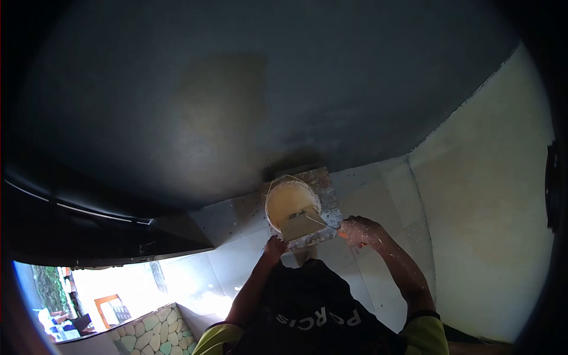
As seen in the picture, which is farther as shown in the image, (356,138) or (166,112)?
(356,138)

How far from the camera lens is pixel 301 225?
83.1 cm

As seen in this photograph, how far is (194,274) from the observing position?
4.700 feet

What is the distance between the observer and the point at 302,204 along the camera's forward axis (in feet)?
3.22

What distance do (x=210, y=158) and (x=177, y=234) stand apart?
122.0 cm

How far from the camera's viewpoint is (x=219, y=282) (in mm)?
1398

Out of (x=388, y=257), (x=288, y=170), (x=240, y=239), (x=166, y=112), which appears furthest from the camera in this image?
(x=240, y=239)

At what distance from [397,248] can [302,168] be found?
0.87 m

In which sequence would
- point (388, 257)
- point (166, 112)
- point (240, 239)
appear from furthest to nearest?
point (240, 239), point (166, 112), point (388, 257)

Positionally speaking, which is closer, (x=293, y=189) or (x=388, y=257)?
(x=388, y=257)

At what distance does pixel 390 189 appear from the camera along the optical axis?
154.2 centimetres

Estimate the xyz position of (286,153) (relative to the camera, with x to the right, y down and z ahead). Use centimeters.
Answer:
(3.3, -17.9, 97.2)

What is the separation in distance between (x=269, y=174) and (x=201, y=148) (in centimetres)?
53.5

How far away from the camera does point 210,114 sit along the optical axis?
2.082ft

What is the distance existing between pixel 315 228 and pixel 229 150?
1.732ft

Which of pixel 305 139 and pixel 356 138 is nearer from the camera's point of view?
pixel 305 139

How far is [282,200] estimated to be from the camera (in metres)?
0.96

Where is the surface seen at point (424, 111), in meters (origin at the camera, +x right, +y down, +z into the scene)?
(1.005, -0.532, 0.890)

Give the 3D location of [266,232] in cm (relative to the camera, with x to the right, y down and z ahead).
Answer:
(-12.5, 39.4, 153.5)

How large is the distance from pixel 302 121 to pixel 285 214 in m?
0.48

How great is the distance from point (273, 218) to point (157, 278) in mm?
1518

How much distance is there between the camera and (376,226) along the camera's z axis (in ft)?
1.19

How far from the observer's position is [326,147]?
3.387 ft
